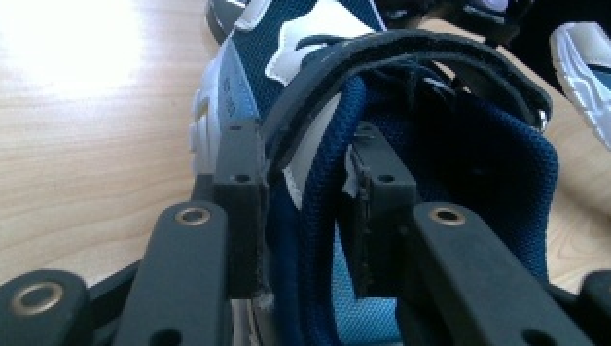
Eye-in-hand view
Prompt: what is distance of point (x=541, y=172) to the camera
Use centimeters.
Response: 11 cm

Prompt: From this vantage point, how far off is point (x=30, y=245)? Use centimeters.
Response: 19 cm

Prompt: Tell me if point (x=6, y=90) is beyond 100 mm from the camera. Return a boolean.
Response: True

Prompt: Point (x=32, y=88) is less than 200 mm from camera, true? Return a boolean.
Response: False

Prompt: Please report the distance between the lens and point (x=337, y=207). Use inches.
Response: 4 in

